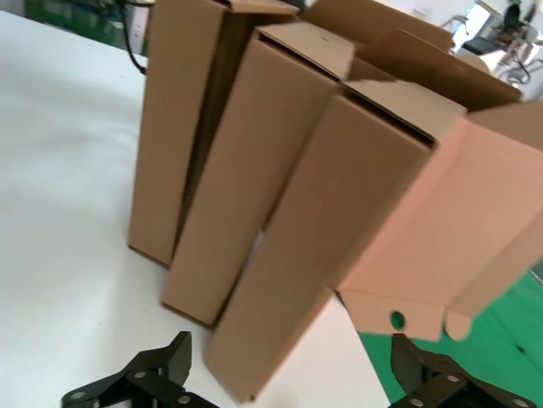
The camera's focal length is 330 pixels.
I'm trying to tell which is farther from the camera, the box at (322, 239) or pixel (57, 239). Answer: pixel (57, 239)
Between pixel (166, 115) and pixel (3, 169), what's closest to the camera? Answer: pixel (166, 115)
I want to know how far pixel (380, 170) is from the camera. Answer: 15.1 centimetres
